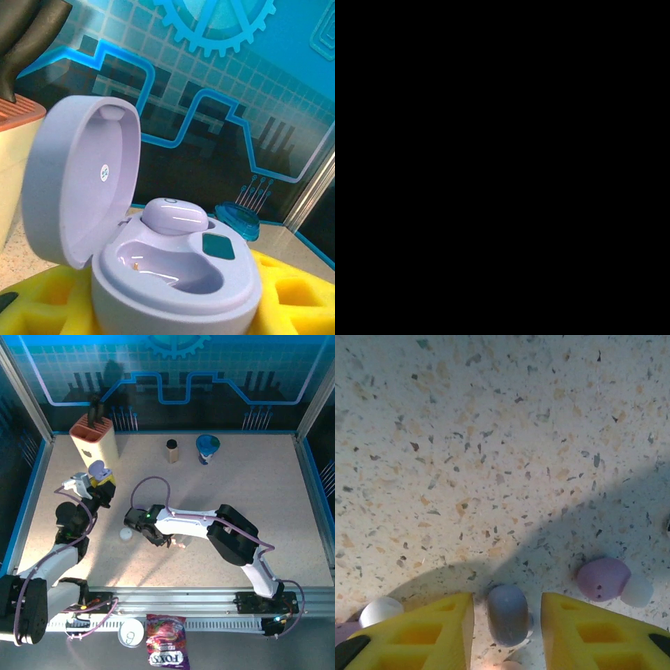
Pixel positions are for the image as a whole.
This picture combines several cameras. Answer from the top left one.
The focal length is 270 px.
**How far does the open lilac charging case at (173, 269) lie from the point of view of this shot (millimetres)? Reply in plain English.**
From the lens, the open lilac charging case at (173, 269) is about 66 millimetres away.

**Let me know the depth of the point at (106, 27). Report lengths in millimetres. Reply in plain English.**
Along the camera's viewing axis, the point at (106, 27) is 456 millimetres out.

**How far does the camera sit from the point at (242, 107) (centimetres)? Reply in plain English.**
Measured from the camera, the point at (242, 107) is 64.2 centimetres away.

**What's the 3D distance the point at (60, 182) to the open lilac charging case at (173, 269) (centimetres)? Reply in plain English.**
The distance separating the point at (60, 182) and the open lilac charging case at (173, 269) is roughly 3.6 centimetres.

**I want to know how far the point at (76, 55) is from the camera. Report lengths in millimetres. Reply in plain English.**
The point at (76, 55) is at a depth of 459 millimetres.

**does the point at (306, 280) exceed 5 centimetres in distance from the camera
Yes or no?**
Yes

